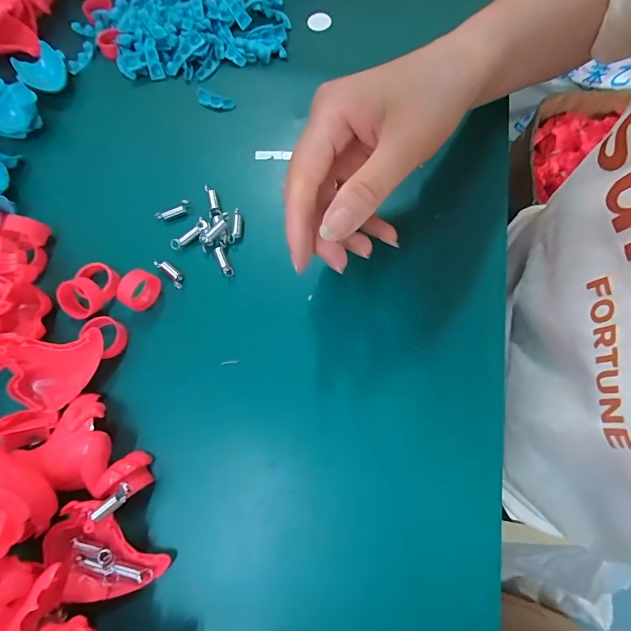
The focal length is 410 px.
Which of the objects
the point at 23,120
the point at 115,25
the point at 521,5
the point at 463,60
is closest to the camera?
the point at 463,60

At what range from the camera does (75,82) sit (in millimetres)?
345

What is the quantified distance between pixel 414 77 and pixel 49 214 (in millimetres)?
280

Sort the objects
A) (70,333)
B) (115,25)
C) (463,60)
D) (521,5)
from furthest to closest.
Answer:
(115,25) > (70,333) > (521,5) > (463,60)

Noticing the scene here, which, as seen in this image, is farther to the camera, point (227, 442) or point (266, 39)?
point (266, 39)

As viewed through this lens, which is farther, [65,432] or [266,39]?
[266,39]

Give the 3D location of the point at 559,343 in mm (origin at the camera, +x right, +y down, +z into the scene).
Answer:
(145, 16, 238)

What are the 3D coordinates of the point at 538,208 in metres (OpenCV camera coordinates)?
(0.245, -0.118, 0.436)

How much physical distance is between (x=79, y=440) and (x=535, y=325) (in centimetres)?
28.5

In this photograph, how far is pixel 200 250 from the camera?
28.8cm

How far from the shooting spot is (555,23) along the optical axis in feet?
0.76

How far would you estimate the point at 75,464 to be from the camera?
231mm

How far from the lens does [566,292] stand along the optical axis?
0.758 feet

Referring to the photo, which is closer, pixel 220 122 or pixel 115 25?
pixel 220 122

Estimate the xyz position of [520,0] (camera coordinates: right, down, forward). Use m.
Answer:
(0.120, -0.184, 0.228)

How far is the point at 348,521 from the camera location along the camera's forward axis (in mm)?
260

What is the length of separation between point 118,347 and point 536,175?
863 millimetres

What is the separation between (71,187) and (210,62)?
15.1 cm

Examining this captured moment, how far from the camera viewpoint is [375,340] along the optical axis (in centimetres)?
26.1

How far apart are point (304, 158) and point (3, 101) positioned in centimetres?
29.1

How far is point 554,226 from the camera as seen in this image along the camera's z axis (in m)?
0.25

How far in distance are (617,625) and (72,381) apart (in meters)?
1.04

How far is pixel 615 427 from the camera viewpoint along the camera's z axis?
18.8 centimetres
